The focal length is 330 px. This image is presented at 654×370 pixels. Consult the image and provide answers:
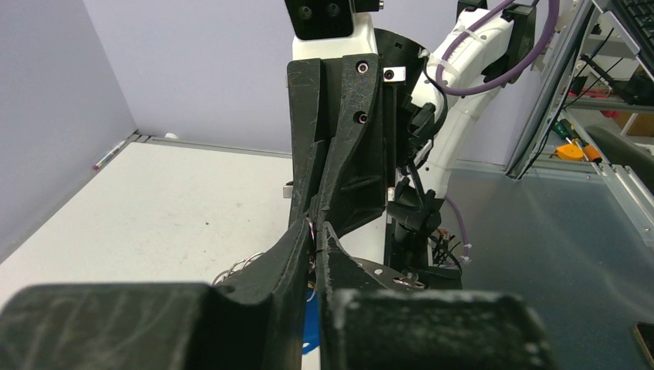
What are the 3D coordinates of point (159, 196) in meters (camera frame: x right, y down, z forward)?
(-0.375, 0.016, 0.752)

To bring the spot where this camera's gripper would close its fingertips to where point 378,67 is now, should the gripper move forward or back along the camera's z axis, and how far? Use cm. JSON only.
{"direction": "forward", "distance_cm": 4.4}

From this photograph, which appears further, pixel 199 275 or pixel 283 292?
pixel 199 275

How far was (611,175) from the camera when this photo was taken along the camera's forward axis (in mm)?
799

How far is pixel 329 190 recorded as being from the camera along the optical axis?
0.166m

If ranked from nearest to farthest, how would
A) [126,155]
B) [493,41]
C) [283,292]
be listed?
[283,292]
[493,41]
[126,155]

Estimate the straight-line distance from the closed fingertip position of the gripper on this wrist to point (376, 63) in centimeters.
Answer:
10.6

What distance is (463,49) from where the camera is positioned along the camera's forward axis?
0.390m

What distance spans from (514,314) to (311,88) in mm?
188

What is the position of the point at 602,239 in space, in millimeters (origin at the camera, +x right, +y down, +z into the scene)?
(554, 100, 658)

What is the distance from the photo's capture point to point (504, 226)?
26.85 inches

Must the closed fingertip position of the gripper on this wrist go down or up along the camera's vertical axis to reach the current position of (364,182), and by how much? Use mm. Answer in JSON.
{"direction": "up", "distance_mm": 21}

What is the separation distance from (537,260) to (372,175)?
56.8cm

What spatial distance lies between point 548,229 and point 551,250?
0.055 metres

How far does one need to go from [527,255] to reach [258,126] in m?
0.686

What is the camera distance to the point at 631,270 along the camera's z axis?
60.4 cm

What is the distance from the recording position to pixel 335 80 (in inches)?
8.35

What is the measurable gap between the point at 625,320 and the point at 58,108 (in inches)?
45.92

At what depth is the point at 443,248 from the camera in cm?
63.2

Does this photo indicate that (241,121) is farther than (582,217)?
Yes

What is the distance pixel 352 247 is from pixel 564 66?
52.6 centimetres

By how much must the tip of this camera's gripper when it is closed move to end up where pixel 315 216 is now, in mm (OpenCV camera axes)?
(0, -4, 14)

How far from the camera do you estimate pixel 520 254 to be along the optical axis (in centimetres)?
62.9

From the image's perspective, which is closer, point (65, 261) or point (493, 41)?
point (493, 41)

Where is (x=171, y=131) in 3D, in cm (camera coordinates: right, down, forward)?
(-44.6, -16.8, 96.4)

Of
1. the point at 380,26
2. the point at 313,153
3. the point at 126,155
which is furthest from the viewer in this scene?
the point at 126,155

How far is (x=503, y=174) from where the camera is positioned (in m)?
0.805
